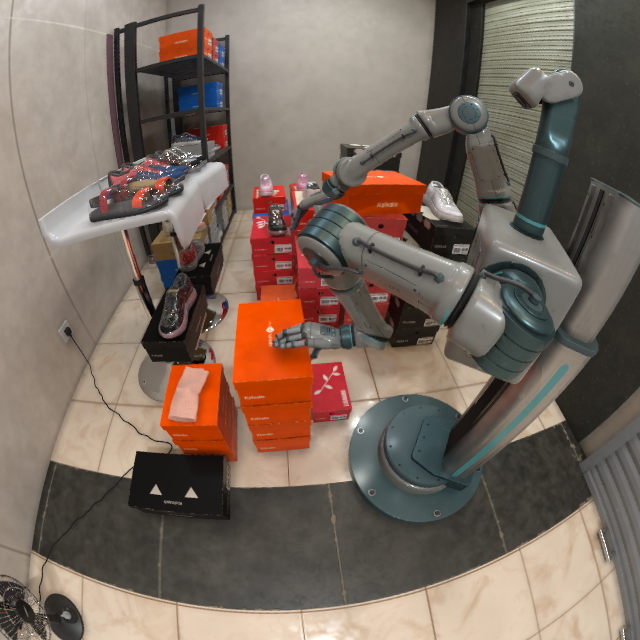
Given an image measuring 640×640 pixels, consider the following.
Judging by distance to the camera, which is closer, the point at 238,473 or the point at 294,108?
the point at 238,473

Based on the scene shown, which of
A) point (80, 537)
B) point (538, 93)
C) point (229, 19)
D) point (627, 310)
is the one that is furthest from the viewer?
point (229, 19)

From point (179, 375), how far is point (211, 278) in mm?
519

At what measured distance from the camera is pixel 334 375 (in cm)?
114.9

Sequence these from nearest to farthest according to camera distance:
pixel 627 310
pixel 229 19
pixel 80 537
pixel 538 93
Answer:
1. pixel 538 93
2. pixel 80 537
3. pixel 627 310
4. pixel 229 19

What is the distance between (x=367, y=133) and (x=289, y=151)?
0.793m

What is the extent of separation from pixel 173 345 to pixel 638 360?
5.989ft

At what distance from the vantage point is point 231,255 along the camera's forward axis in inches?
80.45

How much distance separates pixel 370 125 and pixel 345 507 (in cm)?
297.8

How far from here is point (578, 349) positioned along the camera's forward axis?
35.3cm

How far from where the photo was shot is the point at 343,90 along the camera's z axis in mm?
2061

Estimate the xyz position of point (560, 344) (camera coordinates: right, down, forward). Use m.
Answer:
(0.423, 0.043, 0.376)

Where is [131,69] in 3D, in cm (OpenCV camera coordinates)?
(-119.0, -158.2, 101.1)

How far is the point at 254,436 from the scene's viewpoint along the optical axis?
2.868ft

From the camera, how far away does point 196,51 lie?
1.140 m

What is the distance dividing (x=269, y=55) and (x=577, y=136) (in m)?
2.468

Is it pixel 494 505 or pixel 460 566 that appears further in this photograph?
pixel 494 505

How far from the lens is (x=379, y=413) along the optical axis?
1.066 metres

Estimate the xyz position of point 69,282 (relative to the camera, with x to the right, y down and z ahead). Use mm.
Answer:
(-1280, -192, 1054)

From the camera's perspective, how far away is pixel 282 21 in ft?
4.991

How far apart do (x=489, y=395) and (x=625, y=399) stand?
2.860ft

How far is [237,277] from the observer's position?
182.0 cm
